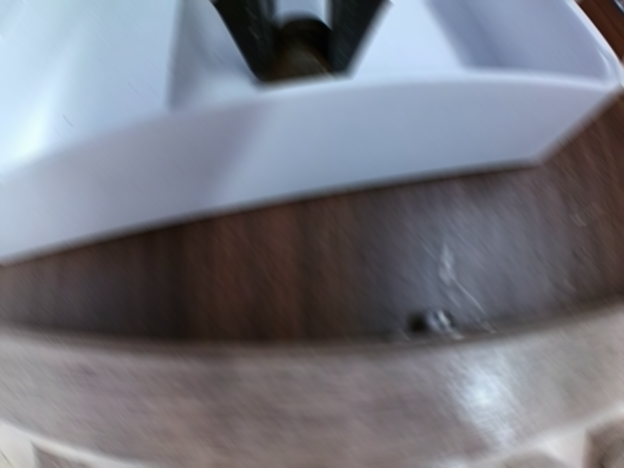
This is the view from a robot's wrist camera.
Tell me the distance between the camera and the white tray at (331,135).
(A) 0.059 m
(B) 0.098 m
(A)

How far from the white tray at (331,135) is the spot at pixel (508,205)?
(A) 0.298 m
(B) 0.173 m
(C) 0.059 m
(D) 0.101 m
(C)

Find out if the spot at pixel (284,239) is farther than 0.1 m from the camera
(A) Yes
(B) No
(B)

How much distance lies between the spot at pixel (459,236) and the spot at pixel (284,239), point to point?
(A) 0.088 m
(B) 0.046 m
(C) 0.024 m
(B)

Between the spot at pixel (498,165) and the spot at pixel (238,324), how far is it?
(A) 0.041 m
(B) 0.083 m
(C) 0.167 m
(B)

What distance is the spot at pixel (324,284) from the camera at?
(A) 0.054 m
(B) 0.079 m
(B)

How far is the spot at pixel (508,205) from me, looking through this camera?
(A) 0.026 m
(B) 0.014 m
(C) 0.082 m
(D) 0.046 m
(C)

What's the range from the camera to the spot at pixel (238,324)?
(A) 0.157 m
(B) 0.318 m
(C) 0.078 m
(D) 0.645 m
(C)

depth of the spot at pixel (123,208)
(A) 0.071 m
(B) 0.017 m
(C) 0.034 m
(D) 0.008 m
(A)

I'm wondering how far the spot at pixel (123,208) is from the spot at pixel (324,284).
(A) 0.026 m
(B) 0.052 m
(B)

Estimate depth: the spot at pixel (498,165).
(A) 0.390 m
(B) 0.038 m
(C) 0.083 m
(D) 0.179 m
(C)

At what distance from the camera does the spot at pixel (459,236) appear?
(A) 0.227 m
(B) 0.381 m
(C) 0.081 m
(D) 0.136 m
(C)

